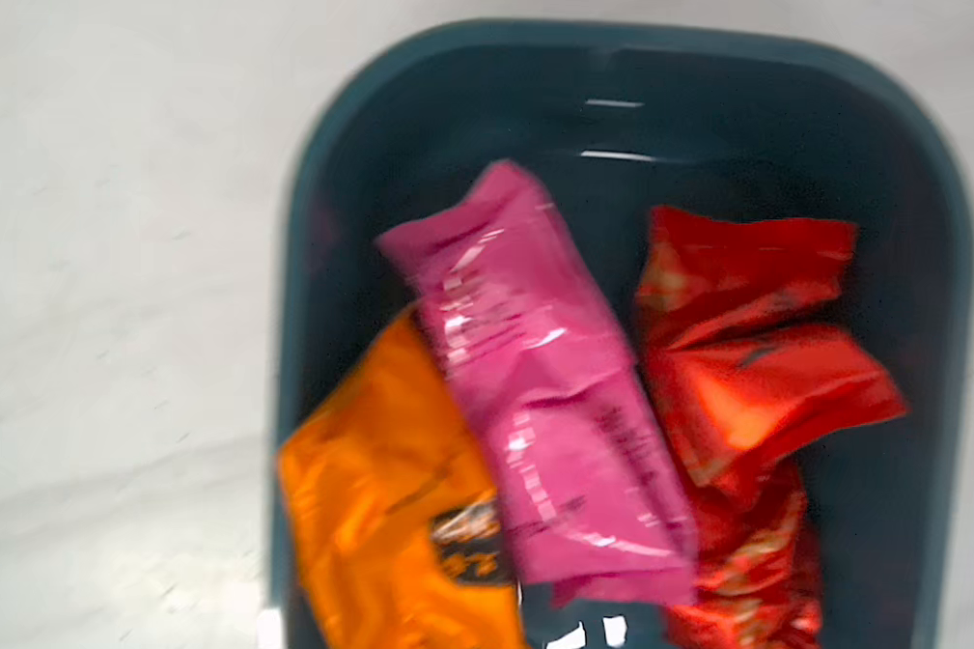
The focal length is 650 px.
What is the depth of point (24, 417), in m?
0.214
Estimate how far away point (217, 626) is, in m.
0.220
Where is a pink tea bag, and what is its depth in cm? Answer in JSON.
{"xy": [514, 312], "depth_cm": 16.1}
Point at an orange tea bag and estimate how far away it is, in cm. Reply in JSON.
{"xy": [386, 481], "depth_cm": 15.0}
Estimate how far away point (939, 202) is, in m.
0.142
